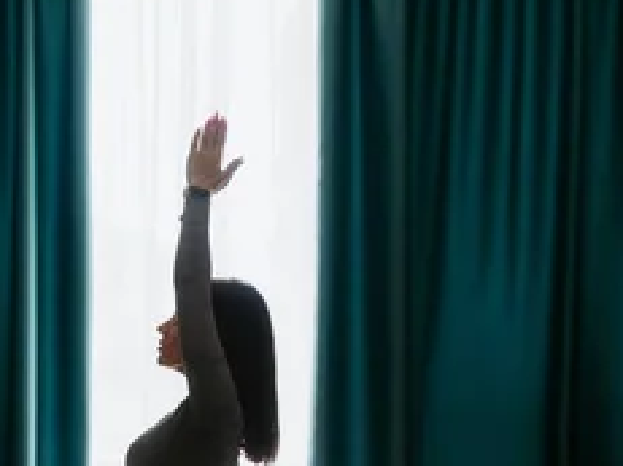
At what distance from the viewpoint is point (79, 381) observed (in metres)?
3.70

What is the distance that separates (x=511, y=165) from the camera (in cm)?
400

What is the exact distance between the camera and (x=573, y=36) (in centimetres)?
403

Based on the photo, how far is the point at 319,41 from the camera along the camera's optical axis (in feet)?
12.8

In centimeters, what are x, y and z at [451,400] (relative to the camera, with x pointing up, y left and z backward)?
(-52, -43, -392)

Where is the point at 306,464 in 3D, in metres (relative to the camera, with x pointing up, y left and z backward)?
(-0.71, 0.02, -3.81)

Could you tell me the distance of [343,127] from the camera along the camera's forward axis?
3.86m

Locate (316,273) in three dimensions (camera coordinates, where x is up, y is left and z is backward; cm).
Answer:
(-12, -1, -383)

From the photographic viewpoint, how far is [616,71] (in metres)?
4.06

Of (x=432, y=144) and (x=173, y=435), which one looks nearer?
(x=173, y=435)

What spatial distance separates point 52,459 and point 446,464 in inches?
48.0

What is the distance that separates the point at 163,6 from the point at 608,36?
4.56 ft

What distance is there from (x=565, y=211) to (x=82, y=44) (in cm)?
157

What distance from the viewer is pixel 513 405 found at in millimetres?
3932

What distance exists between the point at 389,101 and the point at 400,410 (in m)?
0.94

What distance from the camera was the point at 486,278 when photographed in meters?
3.96

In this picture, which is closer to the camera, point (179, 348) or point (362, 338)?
point (179, 348)

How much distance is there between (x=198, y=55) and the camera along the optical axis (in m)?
3.97

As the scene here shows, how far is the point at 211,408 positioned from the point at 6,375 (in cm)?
133

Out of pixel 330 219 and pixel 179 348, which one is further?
pixel 330 219

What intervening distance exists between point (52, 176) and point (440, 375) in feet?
4.45
